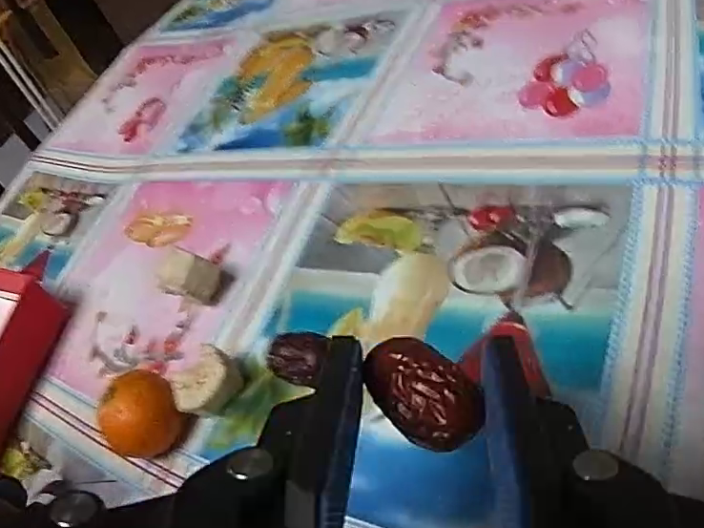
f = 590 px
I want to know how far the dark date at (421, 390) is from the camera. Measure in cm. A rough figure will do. The dark date at (421, 390) sits about 11cm away.
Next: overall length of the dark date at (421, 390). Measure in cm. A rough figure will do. About 3cm, I think.
